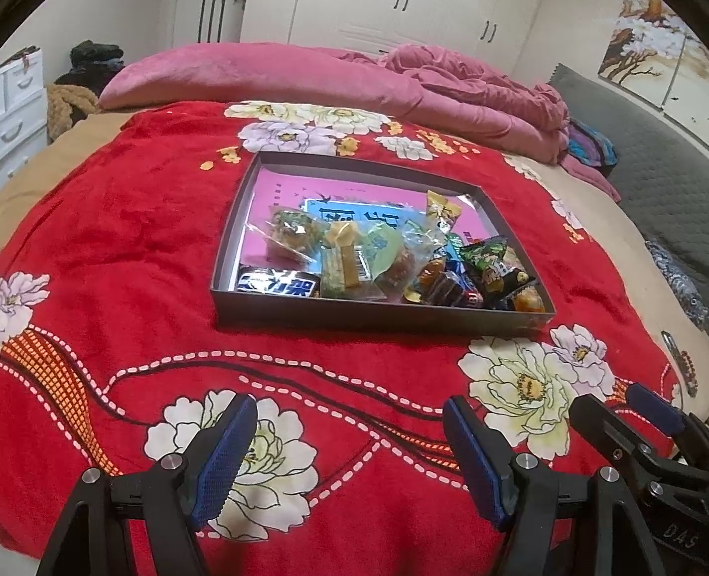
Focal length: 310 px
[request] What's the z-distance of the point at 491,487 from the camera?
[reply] 6.3 cm
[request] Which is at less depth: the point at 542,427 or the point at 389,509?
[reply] the point at 389,509
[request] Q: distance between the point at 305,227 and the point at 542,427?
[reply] 25.4 cm
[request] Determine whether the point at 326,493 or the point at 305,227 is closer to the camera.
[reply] the point at 326,493
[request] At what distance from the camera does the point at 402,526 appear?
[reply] 13.5 cm
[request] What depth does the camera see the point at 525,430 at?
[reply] 19.1 cm
